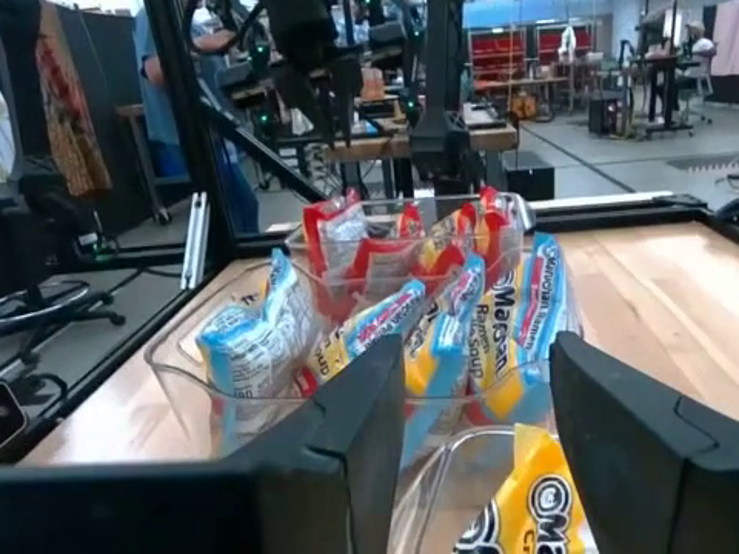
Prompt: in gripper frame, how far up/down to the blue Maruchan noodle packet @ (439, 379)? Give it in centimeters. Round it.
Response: down: 9 centimeters

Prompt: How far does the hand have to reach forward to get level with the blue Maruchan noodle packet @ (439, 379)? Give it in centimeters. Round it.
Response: 15 centimeters

